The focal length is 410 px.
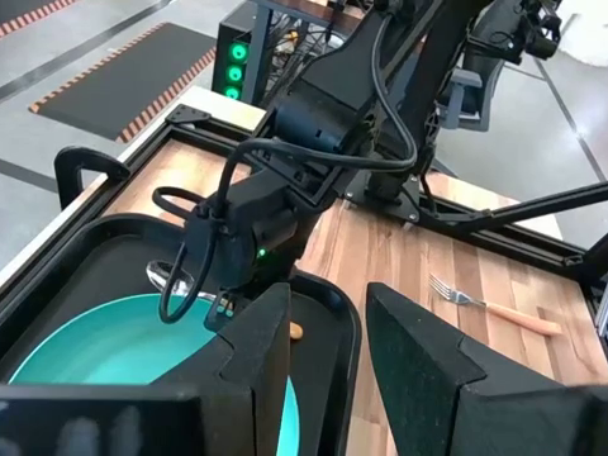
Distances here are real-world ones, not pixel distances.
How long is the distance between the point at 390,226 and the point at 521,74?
176.29 inches

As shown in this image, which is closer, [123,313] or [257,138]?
[257,138]

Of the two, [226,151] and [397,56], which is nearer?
[397,56]

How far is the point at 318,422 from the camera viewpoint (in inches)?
16.45

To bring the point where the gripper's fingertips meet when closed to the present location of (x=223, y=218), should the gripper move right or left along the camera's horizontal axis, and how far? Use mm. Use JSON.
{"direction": "left", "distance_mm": 64}

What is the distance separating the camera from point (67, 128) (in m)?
1.914

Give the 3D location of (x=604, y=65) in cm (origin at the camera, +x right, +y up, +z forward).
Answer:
(370.9, 201.0, 510.4)

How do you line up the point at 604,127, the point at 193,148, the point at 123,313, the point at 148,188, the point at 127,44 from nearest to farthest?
the point at 123,313
the point at 148,188
the point at 193,148
the point at 127,44
the point at 604,127

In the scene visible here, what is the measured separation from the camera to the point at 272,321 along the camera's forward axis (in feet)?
0.264

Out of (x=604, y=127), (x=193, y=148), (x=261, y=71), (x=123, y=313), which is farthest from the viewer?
(x=604, y=127)

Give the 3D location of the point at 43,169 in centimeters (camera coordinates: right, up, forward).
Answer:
(-110.4, 25.0, 170.4)

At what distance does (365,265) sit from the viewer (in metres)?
0.594

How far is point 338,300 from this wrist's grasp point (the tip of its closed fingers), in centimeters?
40.7

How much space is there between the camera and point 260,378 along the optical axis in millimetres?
61

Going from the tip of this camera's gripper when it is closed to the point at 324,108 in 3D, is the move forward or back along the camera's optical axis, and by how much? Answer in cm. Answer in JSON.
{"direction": "forward", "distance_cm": 18.6}

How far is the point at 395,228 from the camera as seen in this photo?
667 mm

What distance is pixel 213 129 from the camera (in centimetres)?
70.7

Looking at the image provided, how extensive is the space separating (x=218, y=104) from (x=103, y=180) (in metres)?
0.297

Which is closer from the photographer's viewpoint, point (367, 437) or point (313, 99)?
point (313, 99)

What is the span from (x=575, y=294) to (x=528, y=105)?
3639 millimetres

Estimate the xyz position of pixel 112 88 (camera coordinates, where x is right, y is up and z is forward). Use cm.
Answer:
(-105.9, 77.2, 223.3)

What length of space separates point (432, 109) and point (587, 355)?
411 mm

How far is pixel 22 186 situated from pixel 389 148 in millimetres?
1614

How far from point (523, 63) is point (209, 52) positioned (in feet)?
11.778

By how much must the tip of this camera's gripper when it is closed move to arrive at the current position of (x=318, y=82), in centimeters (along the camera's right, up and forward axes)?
(0.3, 12.7, 19.3)

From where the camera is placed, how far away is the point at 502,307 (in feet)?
1.977

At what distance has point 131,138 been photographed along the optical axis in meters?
1.974
